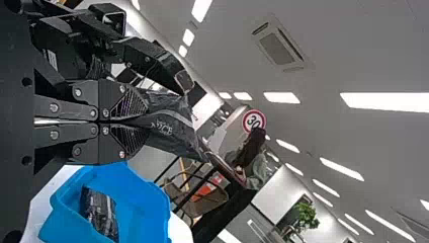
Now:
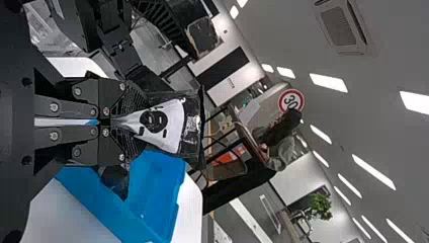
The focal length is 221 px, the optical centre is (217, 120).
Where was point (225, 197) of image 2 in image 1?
[212, 232]
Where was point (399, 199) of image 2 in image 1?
[371, 189]
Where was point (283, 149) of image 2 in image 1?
[257, 166]
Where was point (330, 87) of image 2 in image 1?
[284, 101]
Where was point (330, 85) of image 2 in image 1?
[283, 100]
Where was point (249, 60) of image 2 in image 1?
[206, 91]
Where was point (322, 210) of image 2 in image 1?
[309, 219]
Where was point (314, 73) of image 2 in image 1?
[267, 92]
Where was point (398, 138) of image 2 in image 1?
[351, 133]
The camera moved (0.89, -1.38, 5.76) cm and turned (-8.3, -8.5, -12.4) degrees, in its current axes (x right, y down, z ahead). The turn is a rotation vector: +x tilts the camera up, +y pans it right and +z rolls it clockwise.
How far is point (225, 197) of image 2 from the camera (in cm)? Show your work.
Same point in image 1: (212, 232)
Lens distortion: small
Without the rotation = (212, 232) rotated by (8.3, 8.5, 12.4) degrees = (225, 194)
Parallax in y = 194 - 197 = -3 px, too small to triangulate
Depth by eye ≈ 209.5 cm
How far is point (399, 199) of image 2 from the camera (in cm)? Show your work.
Same point in image 1: (371, 189)
Lens distortion: small
Without the rotation = (371, 189) rotated by (8.3, 8.5, 12.4) degrees = (399, 198)
Parallax in y = 198 - 199 = -1 px, too small to triangulate
Depth by eye ≈ 450.6 cm
